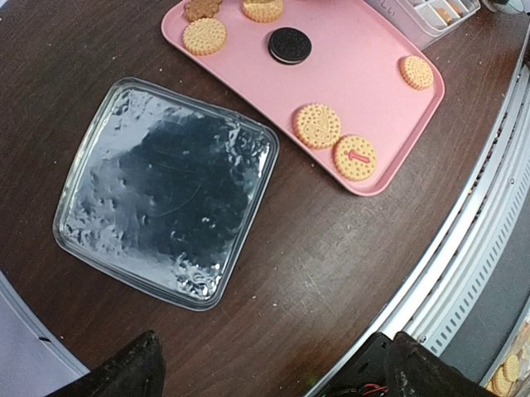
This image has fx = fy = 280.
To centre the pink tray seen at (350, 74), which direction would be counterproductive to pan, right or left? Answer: left
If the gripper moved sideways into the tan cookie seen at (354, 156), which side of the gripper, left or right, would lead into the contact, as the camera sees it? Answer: right
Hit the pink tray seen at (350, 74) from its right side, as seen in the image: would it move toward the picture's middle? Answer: yes
